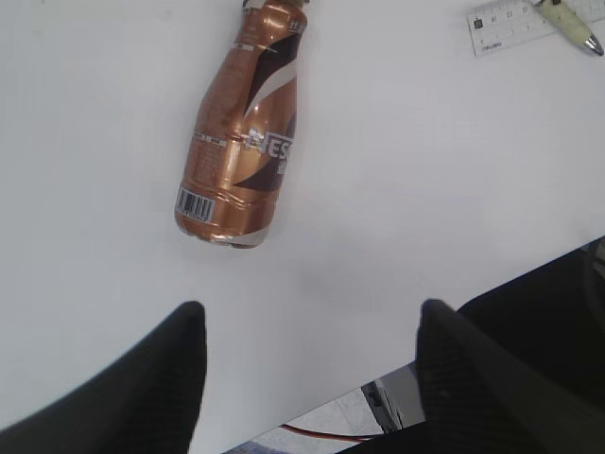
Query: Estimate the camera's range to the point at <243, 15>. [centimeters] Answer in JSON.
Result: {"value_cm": 25.8}
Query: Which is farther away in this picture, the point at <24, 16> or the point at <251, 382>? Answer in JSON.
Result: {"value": "point at <251, 382>"}
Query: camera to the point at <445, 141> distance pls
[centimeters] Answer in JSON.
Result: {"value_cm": 31.0}
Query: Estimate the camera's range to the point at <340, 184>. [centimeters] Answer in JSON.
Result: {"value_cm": 31.2}
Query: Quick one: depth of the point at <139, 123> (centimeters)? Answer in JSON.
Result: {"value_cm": 29.8}
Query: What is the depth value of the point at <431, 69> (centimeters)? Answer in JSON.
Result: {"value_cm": 30.0}
